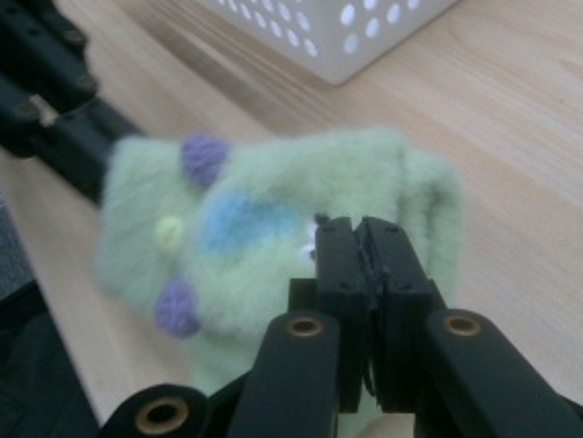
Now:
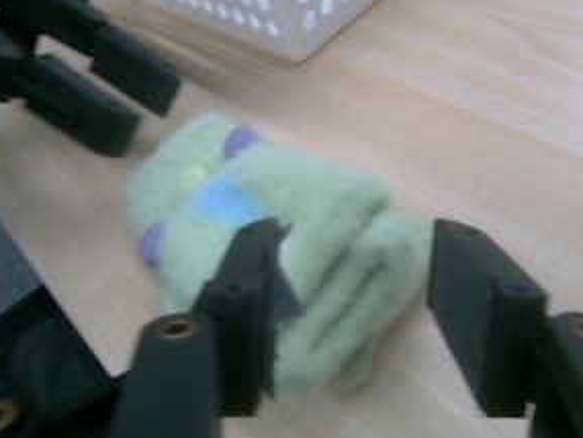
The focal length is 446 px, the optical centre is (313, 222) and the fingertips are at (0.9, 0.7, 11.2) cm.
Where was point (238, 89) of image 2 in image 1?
[267, 107]
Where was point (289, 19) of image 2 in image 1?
[329, 41]
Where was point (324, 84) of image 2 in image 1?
[359, 114]
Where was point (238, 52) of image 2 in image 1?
[274, 65]
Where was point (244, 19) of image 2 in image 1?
[282, 33]
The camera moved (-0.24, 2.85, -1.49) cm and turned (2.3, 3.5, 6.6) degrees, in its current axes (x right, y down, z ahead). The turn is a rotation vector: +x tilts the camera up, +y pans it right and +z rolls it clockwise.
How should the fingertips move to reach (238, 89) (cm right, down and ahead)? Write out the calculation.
Same point in image 1: (267, 107)
Lens distortion: small
With the camera's turn undone = (267, 107) rotated by (-2.3, -3.5, -6.6) degrees = (228, 133)
Parallax in y = 133 - 89 = 44 px
Pixels from centre = 133 - 222 = -89 px
Depth = (focal length * move down - pixels from centre * move ahead) / parallax = (446 * 2.85 - (-89) * (-1.49)) / 44 = (1271.1 - 132.61) / 44 = 1138.49 / 44 = 25.9 cm
Right of the camera = (x - centre x) * depth / focal length = (238 - 313) * 25.9 / 446 = -4.4 cm
Down from the camera = (y - centre y) * depth / focal length = (89 - 222) * 25.9 / 446 = -7.7 cm
Offset = (right, down, depth) - fingertips = (-4.4, -7.7, 25.9) - (0.9, 0.7, 11.2) = (-5.3, -8.4, 14.7) cm
Would closing now pinch that exact spot? no
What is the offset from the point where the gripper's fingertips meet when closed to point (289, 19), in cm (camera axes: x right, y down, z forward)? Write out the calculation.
Same point in image 1: (329, 41)
Lens distortion: small
With the camera's turn undone = (329, 41) rotated by (-2.3, -3.5, -6.6) degrees = (282, 62)
Parallax in y = 62 - 19 = 43 px
Pixels from centre = 62 - 222 = -160 px
Depth = (focal length * move down - pixels from centre * move ahead) / parallax = (446 * 2.85 - (-160) * (-1.49)) / 43 = (1271.1 - 238.4) / 43 = 1032.7 / 43 = 24.0 cm
Right of the camera = (x - centre x) * depth / focal length = (289 - 313) * 24.0 / 446 = -1.3 cm
Down from the camera = (y - centre y) * depth / focal length = (19 - 222) * 24.0 / 446 = -10.9 cm
Offset = (right, down, depth) - fingertips = (-1.3, -10.9, 24.0) - (0.9, 0.7, 11.2) = (-2.2, -11.6, 12.8) cm
Would closing now pinch that exact spot? no
